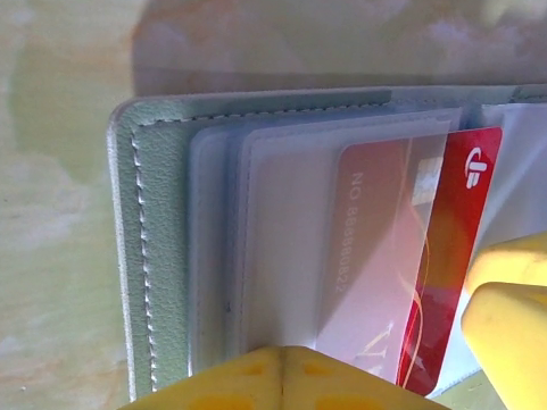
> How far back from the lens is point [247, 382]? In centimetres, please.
7.5 cm or so.
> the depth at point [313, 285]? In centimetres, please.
Close to 9.0 cm.
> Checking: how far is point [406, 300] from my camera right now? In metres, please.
Approximately 0.111 m.
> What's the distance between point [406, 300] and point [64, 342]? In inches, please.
I'd say 3.0 in.
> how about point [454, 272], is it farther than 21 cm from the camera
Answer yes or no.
No
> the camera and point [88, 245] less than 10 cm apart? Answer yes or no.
Yes
